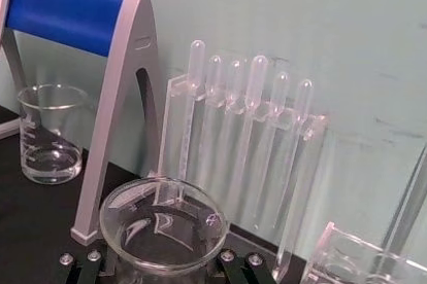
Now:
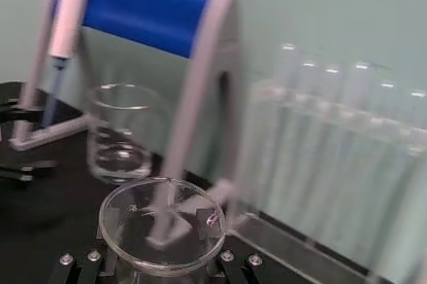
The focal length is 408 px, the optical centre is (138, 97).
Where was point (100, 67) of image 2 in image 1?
[32, 70]
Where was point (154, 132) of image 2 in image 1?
[85, 130]
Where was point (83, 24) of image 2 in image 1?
[6, 25]
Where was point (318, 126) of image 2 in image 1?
[229, 117]
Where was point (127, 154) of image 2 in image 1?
[59, 154]
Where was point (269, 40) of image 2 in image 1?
[186, 39]
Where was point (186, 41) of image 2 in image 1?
[104, 41]
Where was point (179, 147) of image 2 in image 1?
[101, 143]
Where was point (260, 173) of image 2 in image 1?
[180, 164]
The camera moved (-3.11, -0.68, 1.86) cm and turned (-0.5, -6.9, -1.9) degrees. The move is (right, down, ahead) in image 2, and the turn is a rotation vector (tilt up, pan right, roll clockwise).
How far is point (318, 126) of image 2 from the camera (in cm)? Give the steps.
Match in image 1: (229, 117)
Lens distortion: small
With the camera's turn undone = (229, 117) rotated by (0.5, 6.9, 1.9) degrees = (282, 118)
Disparity in x = 282 − 318 = -36 px
Pixels from centre = 282 − 138 = 144 px
Depth = (focal length × move right − pixels from centre × move ahead) / disparity = (408 × (-3.11) − 144 × 1.86) / (-36) = (-1268.88 − 267.84) / (-36) = -1536.72 / (-36) = 42.7 cm
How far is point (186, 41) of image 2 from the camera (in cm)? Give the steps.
Match in image 1: (104, 41)
Lens distortion: small
With the camera's turn undone = (104, 41) rotated by (0.5, 6.9, 1.9) degrees = (155, 37)
Disparity in x = 155 − 186 = -31 px
Pixels from centre = 155 − 138 = 17 px
Depth = (focal length × move right − pixels from centre × move ahead) / disparity = (408 × (-3.11) − 17 × 1.86) / (-31) = (-1268.88 − 31.62) / (-31) = -1300.5 / (-31) = 42.0 cm
